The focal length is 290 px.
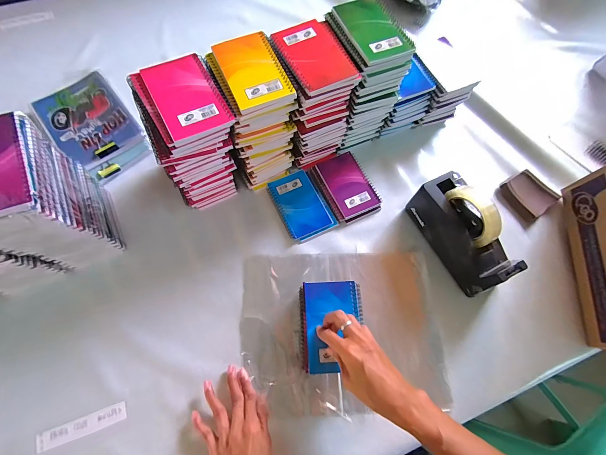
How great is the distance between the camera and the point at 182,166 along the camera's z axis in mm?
445

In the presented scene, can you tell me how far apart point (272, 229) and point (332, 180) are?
0.158 m

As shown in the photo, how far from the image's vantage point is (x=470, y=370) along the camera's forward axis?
1.540 feet

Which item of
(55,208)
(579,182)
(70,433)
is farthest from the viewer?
(579,182)

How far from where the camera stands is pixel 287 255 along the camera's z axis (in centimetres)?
53.3

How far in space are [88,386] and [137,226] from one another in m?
0.271

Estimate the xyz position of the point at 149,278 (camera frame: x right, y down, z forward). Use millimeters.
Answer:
(-277, 93, 524)

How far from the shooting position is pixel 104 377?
456mm

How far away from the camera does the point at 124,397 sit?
1.460ft

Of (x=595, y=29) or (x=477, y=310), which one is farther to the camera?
(x=595, y=29)

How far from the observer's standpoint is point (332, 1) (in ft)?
2.686

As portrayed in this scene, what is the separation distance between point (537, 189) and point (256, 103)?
1.931ft

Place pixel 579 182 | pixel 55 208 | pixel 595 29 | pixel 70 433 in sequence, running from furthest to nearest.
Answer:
pixel 595 29 → pixel 579 182 → pixel 70 433 → pixel 55 208

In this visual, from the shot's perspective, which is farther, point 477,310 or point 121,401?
point 477,310

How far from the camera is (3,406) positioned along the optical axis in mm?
433

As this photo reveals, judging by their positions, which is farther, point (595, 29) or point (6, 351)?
point (595, 29)

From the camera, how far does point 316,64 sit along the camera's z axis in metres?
0.433

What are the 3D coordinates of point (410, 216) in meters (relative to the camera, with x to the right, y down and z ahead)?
(0.211, -0.021, 0.571)

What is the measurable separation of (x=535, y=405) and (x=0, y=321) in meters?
1.795

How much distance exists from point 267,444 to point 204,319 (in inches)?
8.41

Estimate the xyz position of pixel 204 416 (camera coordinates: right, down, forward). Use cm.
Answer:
(-14.7, 28.2, 43.4)

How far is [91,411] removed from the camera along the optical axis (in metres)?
0.443

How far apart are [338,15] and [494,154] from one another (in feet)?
1.445
